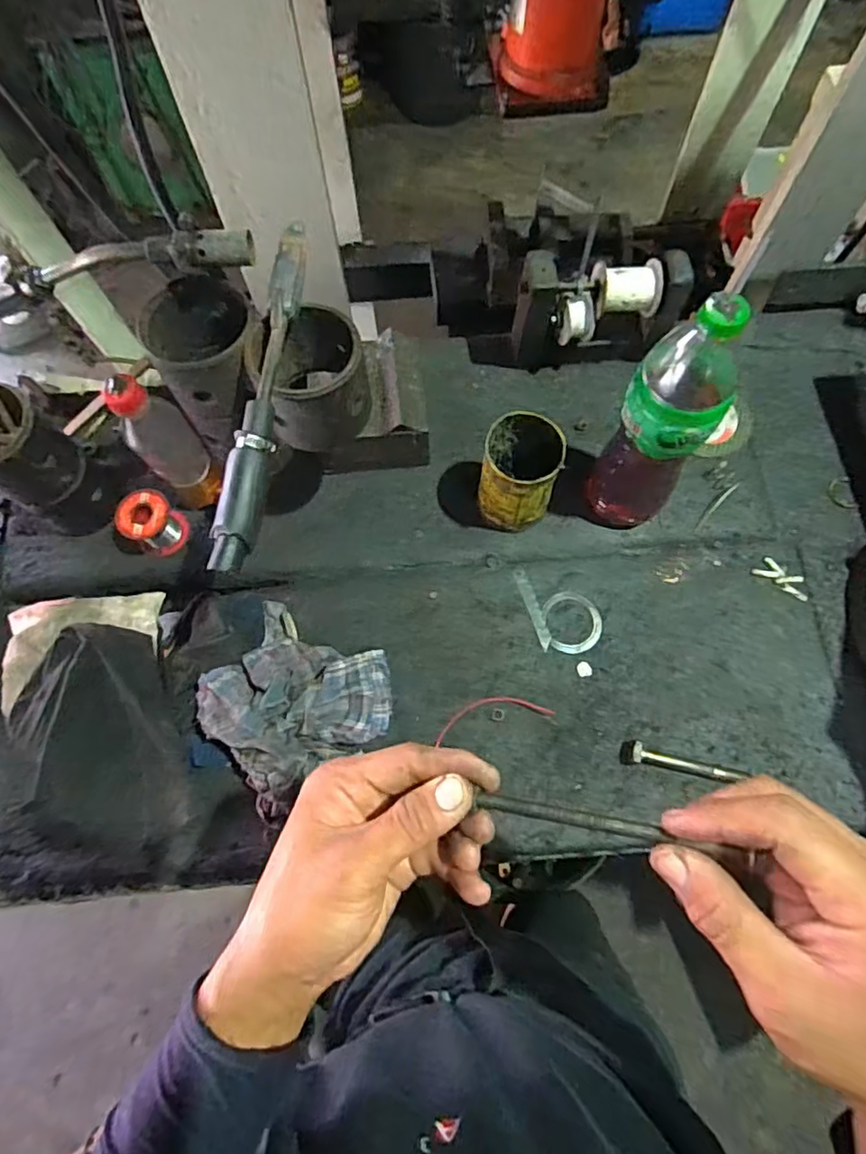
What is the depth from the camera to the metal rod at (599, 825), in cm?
28.1
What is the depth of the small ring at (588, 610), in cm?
63.5
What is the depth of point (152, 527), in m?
0.62
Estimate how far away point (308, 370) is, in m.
0.46
